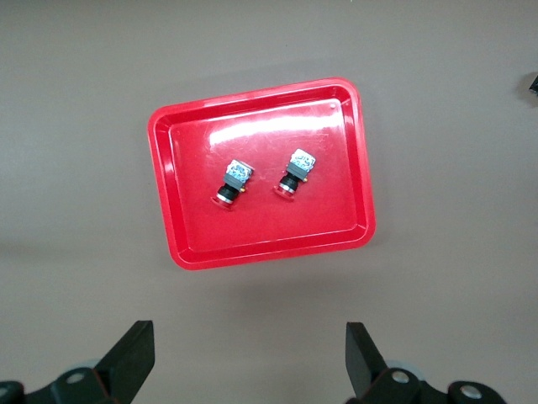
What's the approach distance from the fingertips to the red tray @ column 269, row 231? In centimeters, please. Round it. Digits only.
38
